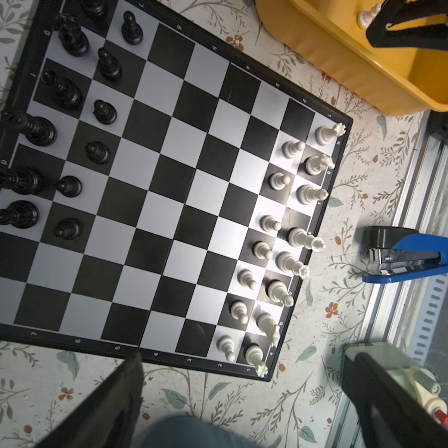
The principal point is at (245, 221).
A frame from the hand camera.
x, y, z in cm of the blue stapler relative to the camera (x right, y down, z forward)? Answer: 19.3, 3.4, 30.2
